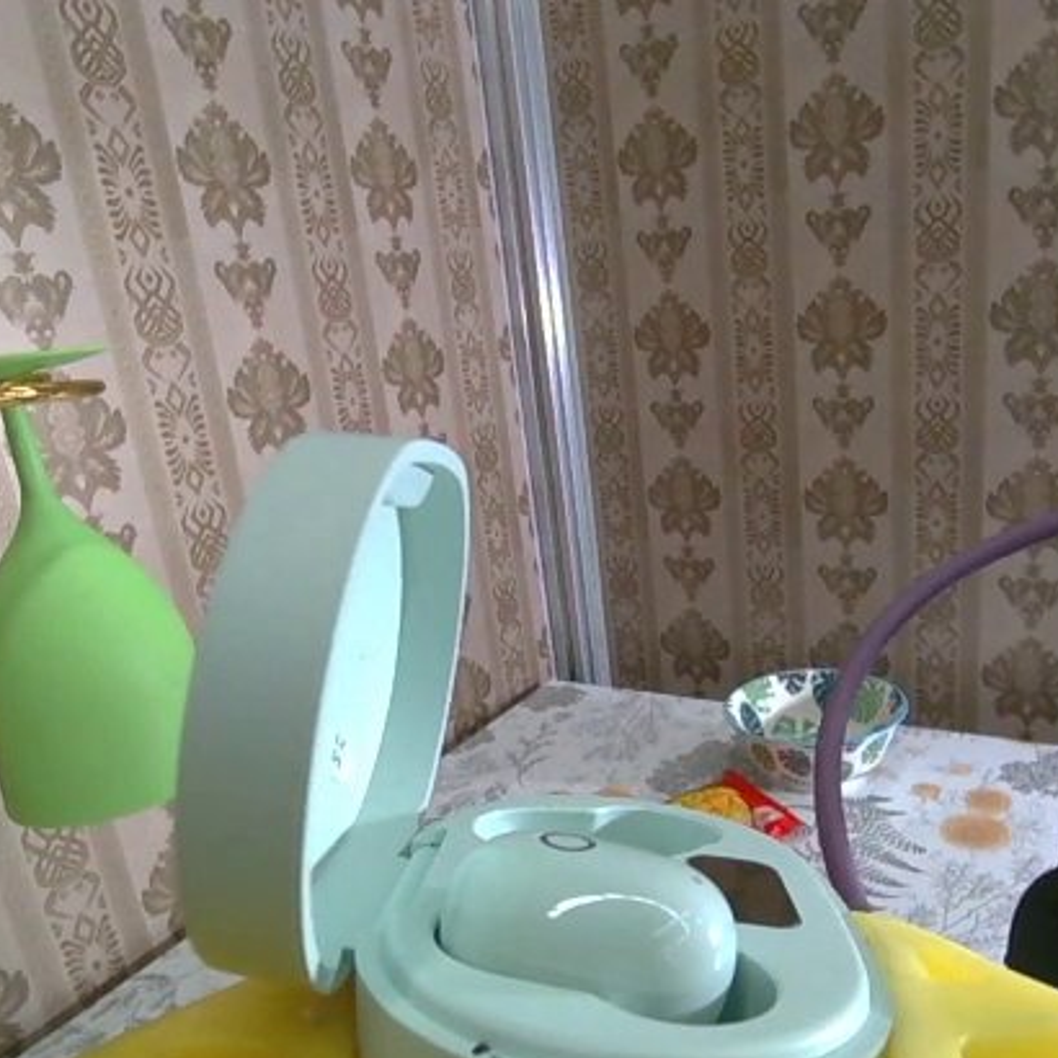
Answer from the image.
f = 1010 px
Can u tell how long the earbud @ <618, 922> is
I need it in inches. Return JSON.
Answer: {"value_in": 0.8}
